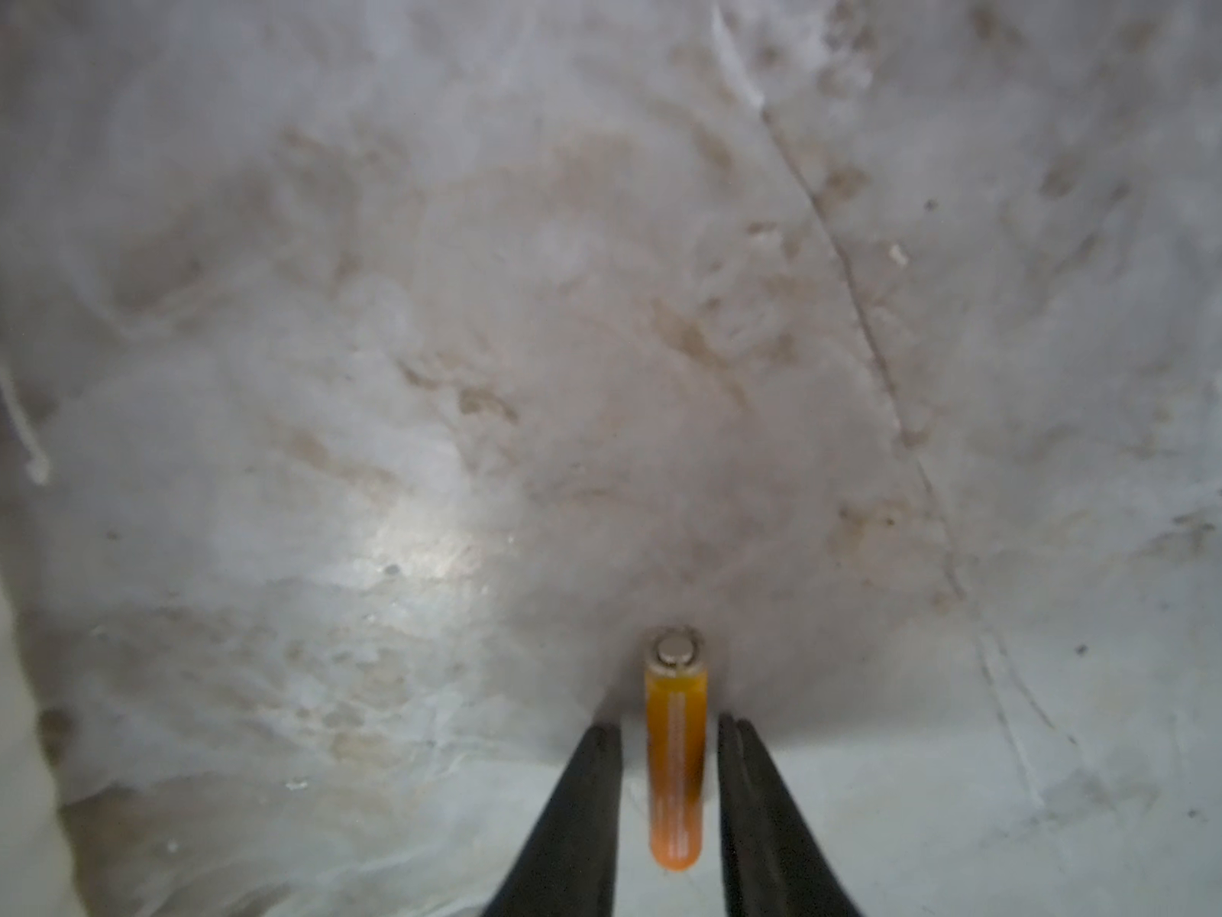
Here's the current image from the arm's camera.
* **the orange battery at (674, 654) actual length:** 1.7 inches
* **viewer distance to the orange battery at (674, 654):** 3.3 inches
